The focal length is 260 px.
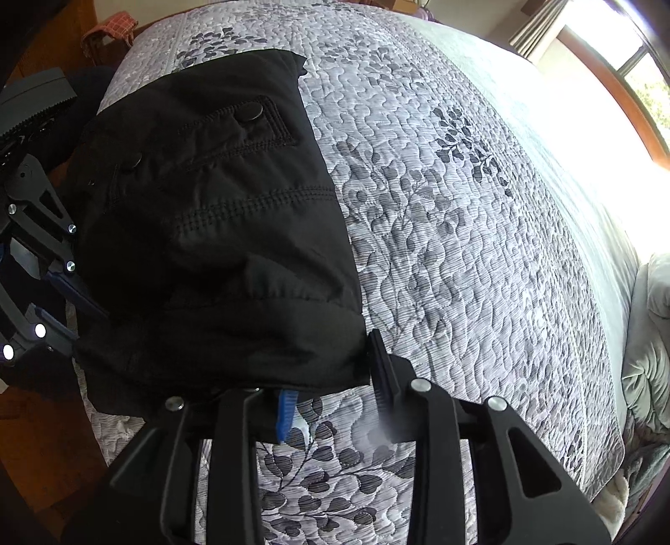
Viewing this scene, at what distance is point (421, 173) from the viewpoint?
0.268 meters

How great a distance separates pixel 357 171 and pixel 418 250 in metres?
0.101

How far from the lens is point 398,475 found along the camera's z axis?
168 millimetres

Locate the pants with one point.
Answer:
(218, 218)

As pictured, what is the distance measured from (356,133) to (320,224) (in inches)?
8.05

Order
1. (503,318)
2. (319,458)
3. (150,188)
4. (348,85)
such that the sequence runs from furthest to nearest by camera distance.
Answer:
(348,85), (503,318), (319,458), (150,188)

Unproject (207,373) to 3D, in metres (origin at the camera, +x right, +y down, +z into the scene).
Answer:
(-0.049, 0.038, 0.084)

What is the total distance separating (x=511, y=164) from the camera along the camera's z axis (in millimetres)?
350

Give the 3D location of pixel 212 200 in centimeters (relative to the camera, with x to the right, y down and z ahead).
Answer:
(-5.6, -3.3, 10.2)

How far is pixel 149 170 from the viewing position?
11.3cm

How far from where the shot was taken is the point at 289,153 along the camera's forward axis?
12.5 cm

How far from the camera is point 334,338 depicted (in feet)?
0.330

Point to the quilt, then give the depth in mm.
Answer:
(461, 210), 267 mm

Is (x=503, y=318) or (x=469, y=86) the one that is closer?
(x=503, y=318)

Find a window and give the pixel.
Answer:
[645,71]

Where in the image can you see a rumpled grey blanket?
(649, 356)

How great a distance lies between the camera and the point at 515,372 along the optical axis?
22.4cm

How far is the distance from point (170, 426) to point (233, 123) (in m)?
0.151

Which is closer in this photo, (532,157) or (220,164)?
(220,164)

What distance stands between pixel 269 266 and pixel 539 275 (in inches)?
14.40

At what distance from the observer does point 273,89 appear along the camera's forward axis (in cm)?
14.1
